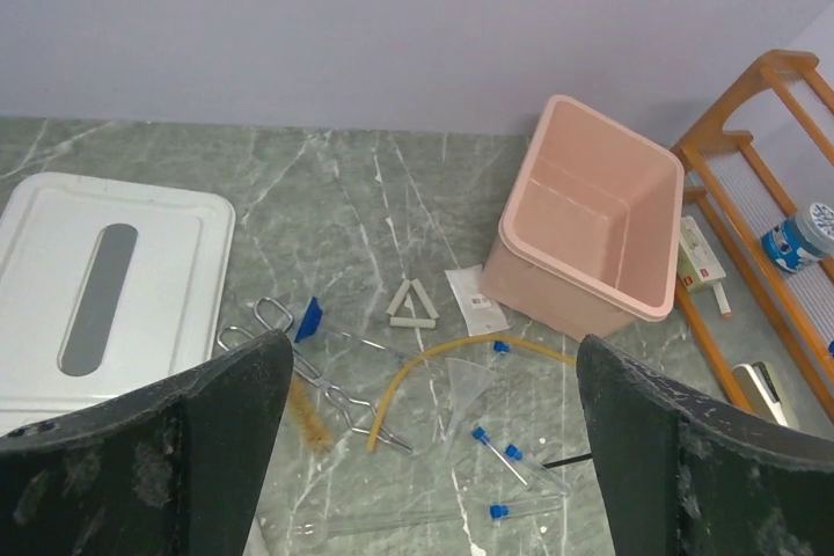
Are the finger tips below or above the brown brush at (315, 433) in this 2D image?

The finger tips appear above the brown brush at (315, 433) in the 2D image.

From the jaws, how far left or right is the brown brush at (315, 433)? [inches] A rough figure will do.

It's 5 in to the left.

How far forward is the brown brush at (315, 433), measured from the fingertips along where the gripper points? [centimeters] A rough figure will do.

That'd be 11 cm.

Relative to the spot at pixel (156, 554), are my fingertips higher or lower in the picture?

The fingertips are higher in the picture.

